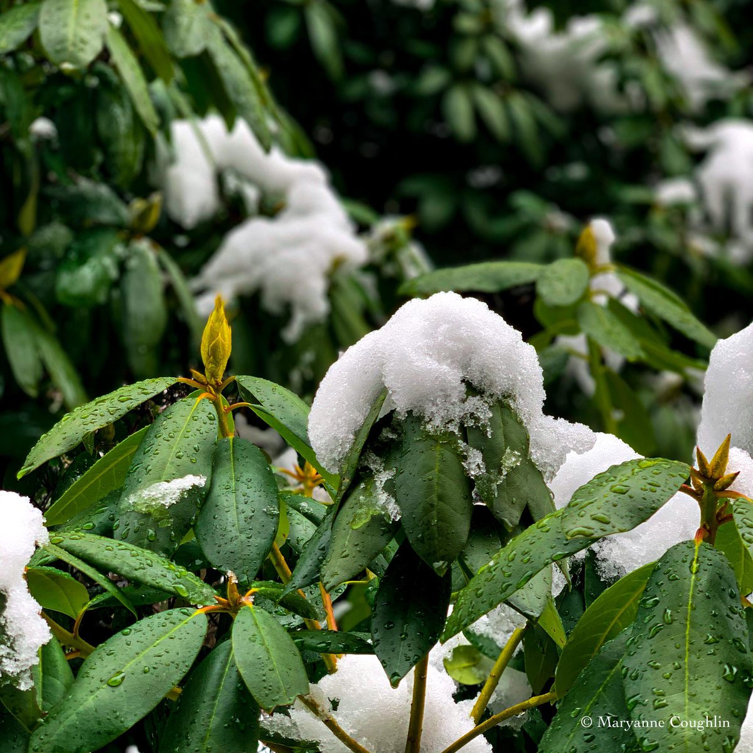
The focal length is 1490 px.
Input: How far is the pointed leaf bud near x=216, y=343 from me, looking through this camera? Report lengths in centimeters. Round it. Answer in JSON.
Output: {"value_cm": 77}
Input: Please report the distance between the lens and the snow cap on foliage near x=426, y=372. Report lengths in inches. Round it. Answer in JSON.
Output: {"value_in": 28}
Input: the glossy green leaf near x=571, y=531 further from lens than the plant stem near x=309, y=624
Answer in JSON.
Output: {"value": false}
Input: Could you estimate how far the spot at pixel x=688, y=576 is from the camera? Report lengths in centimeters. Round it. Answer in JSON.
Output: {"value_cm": 66}
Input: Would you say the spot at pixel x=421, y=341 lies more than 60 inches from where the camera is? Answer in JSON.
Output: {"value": false}
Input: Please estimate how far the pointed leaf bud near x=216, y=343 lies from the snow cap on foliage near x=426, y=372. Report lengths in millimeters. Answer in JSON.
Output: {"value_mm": 126}
